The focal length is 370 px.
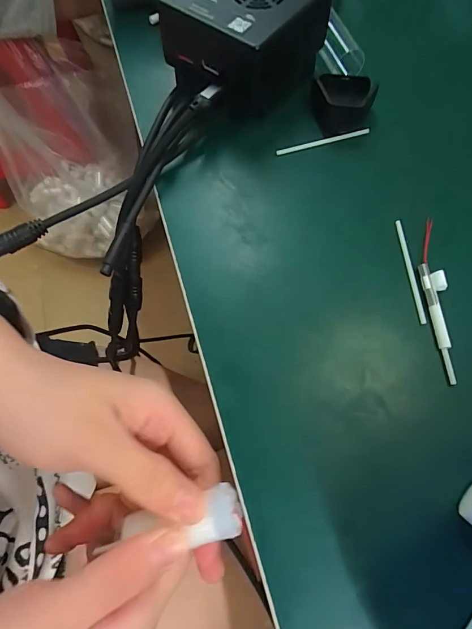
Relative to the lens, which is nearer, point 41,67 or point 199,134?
point 199,134

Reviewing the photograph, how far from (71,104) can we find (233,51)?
74.2 centimetres

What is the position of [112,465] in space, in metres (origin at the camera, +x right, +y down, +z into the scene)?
(-0.049, 0.060, 0.147)

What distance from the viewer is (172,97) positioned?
0.774 feet

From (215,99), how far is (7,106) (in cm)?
72.5

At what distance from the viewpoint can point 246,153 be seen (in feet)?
0.753

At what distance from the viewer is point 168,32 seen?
22.3cm

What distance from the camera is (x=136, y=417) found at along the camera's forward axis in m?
0.164

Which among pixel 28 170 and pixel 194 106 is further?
pixel 28 170

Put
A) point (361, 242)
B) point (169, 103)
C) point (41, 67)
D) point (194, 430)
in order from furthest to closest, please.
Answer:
point (41, 67) → point (361, 242) → point (169, 103) → point (194, 430)

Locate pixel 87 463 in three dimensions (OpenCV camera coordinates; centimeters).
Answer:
(-5.9, 5.9, 14.7)

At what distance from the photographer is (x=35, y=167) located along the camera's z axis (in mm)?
812

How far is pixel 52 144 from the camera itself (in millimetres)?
734

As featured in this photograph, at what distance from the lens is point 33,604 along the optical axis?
0.446 ft

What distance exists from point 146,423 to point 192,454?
0.089ft

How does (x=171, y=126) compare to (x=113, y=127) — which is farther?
(x=113, y=127)

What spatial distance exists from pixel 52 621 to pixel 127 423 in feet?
0.229

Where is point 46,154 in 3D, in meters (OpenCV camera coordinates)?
(-0.393, -0.331, 0.768)

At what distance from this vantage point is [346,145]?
238 mm

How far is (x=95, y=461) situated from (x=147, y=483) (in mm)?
23

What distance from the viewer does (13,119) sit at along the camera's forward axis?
736 mm

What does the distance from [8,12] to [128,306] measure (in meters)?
0.725

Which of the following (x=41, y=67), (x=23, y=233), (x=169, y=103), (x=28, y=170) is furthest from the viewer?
(x=28, y=170)
